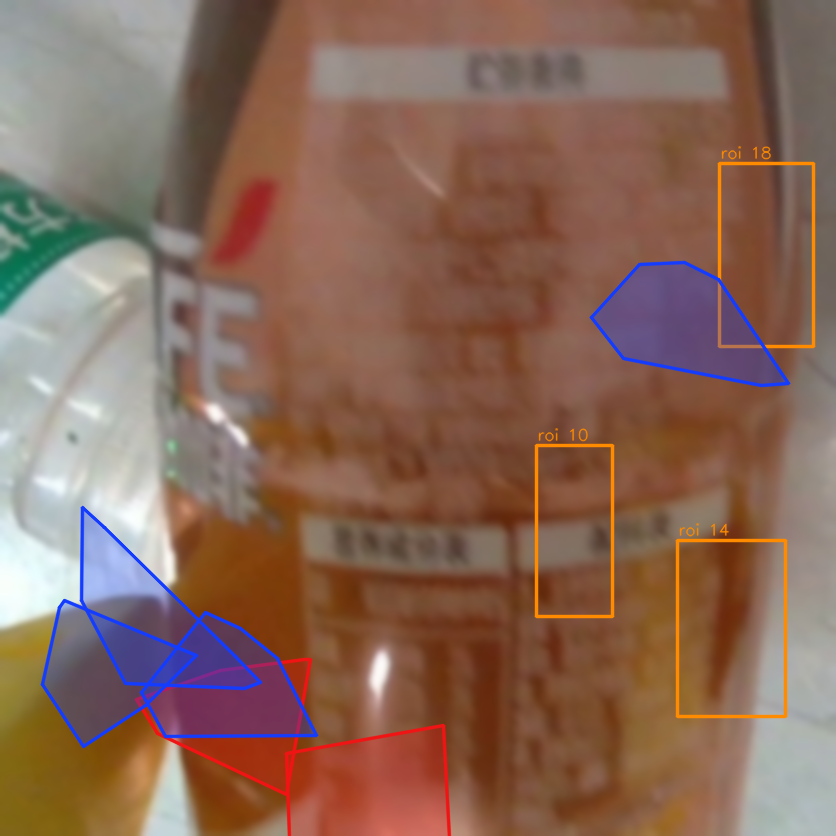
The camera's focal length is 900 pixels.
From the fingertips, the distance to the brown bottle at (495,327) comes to 4.7 centimetres.
